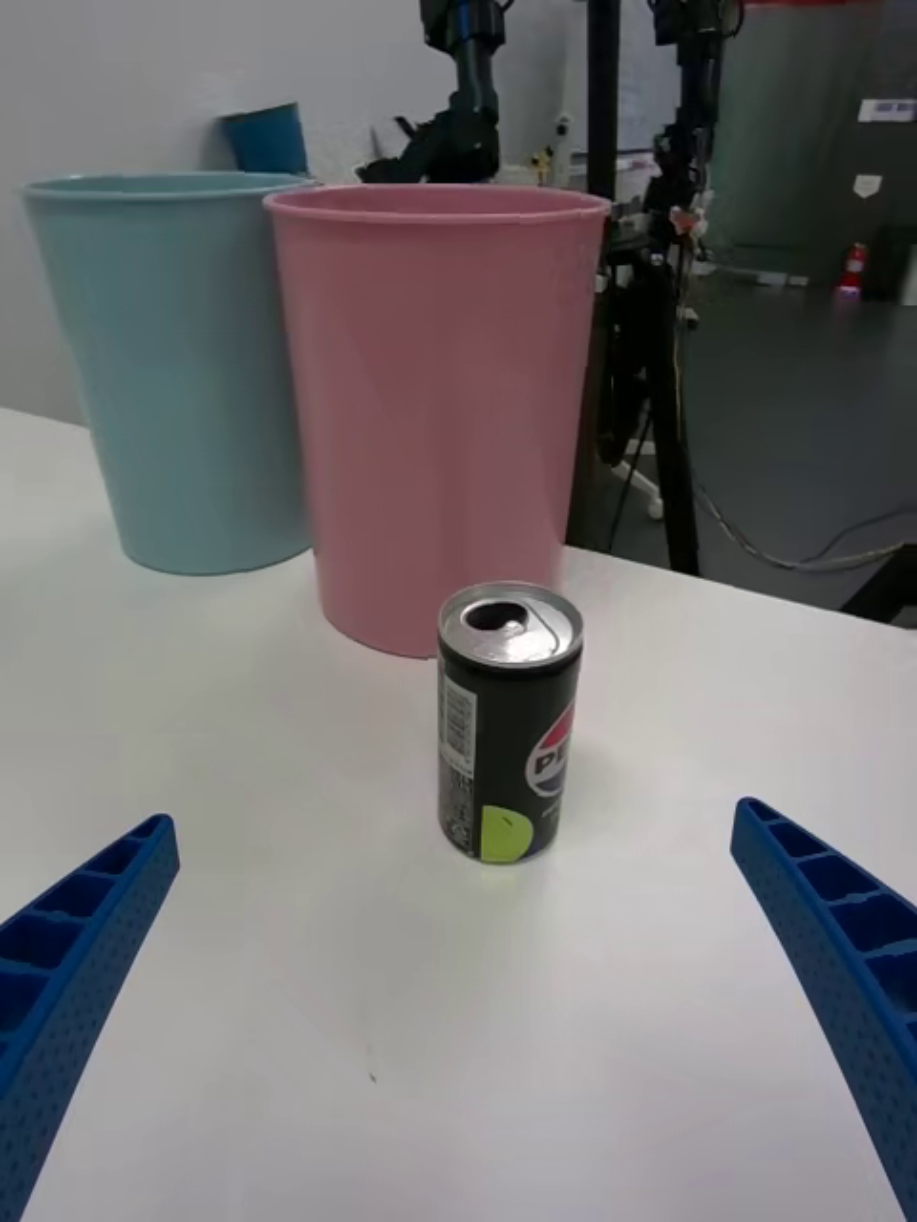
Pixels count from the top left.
**Could you tell me how long the can at (x=507, y=673) is in the real world? Measure in cm. Leave out the unit.**
11.2

**So how far away from us is the pink bin at (x=438, y=375) in this picture? Measure in cm. Leave out the unit.**
32.5

**How long is the pink bin at (x=438, y=375)? Measure in cm. Leave out the unit.**
25.2

